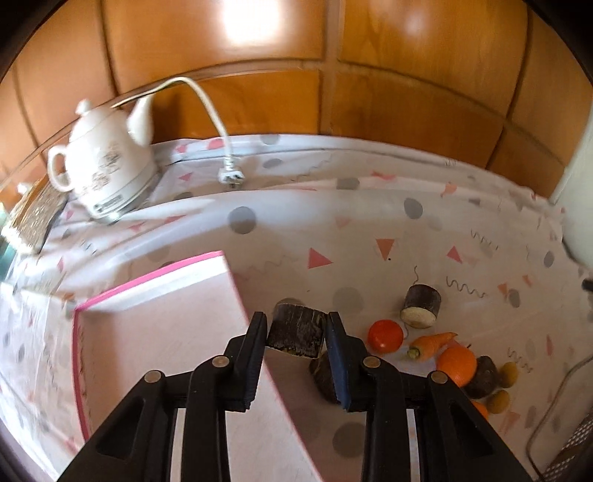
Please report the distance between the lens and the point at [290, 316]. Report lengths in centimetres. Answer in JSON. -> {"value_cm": 11}
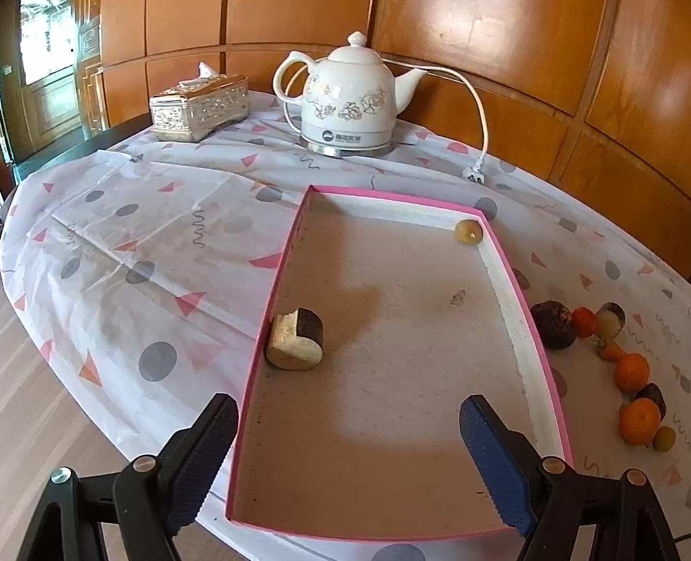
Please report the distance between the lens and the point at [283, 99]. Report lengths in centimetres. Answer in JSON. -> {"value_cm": 46}
